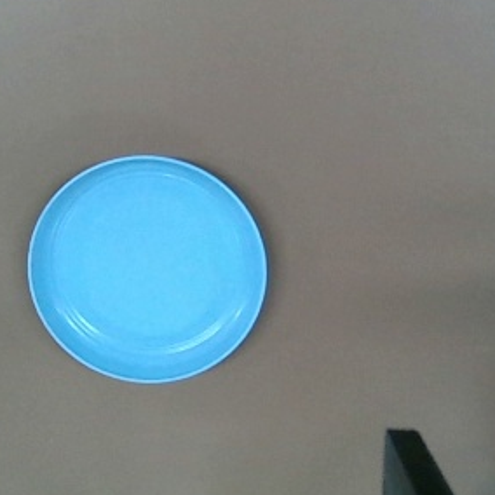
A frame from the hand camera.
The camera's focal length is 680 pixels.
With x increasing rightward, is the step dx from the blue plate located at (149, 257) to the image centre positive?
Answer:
yes
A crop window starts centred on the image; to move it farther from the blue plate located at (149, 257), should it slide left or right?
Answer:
right
